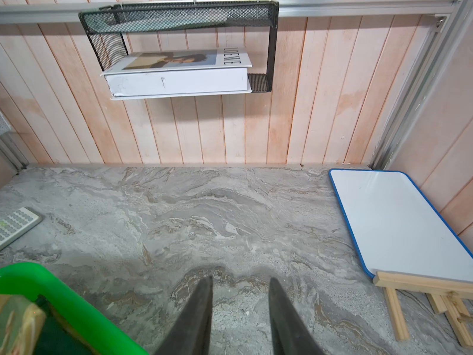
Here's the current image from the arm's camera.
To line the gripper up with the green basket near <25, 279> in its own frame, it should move 0.32 m left and 0.18 m down.
